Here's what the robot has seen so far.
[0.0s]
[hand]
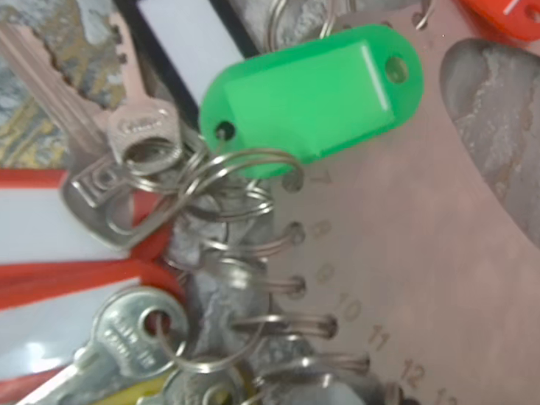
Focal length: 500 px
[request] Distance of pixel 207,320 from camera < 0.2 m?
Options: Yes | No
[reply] Yes
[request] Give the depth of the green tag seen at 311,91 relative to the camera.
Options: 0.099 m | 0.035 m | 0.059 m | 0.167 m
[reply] 0.099 m
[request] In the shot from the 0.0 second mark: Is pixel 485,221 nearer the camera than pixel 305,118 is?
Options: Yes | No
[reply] No
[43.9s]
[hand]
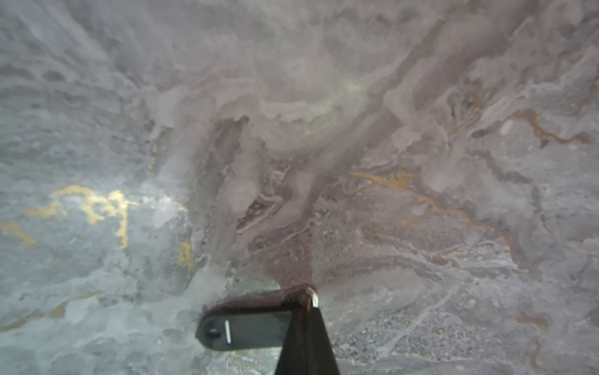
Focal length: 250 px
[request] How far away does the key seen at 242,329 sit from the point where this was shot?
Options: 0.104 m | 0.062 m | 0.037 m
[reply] 0.104 m
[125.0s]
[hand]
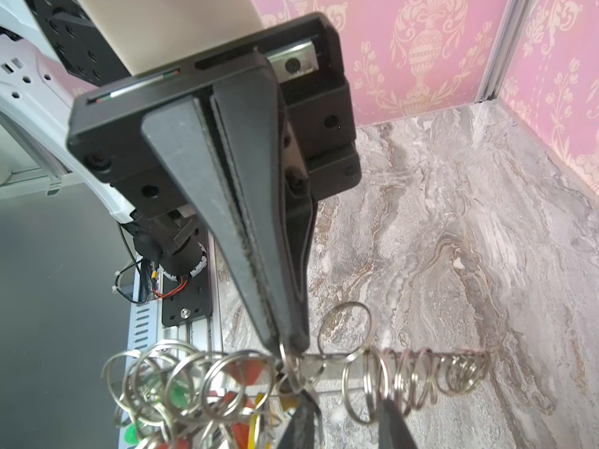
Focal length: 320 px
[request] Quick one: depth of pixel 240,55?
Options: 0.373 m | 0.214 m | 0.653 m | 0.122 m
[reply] 0.122 m
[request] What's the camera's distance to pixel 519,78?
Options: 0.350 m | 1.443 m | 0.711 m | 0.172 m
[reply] 0.711 m
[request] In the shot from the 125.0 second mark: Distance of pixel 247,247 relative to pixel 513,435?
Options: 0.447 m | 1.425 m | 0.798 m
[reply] 0.447 m
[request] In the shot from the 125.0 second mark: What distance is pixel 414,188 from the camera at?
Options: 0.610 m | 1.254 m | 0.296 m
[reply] 0.610 m
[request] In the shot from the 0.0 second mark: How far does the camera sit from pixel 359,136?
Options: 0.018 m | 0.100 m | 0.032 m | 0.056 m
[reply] 0.100 m
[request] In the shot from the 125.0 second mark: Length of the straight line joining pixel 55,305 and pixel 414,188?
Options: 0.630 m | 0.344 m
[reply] 0.630 m
